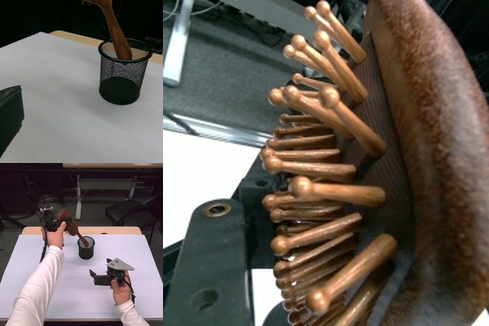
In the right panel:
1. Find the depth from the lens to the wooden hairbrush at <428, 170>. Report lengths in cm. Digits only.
6
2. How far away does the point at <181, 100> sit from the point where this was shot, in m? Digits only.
1.23
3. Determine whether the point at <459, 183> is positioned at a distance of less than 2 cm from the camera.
Nope.
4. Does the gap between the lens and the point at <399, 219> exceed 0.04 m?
Yep.
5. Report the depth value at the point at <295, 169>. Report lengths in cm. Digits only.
8
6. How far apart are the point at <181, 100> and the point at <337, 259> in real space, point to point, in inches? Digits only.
52
